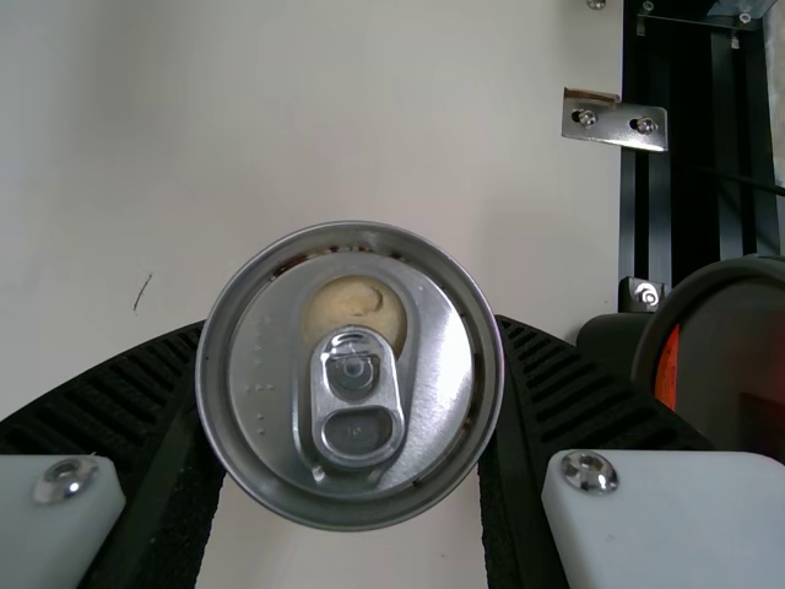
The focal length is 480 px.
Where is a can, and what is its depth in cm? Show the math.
Position in the image: (350, 361)
Opposite edges: (281, 513), (418, 237)
Apparent size = √((418 − 281)² + (513 − 237)²) = 308 px
Actual size ≈ 6.1 cm
Depth = focal length × actual size / apparent size = 480 × 6.1 / 308 = 9.5 cm
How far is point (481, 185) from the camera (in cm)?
30.0
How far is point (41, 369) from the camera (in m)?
0.265
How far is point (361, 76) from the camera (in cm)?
32.0
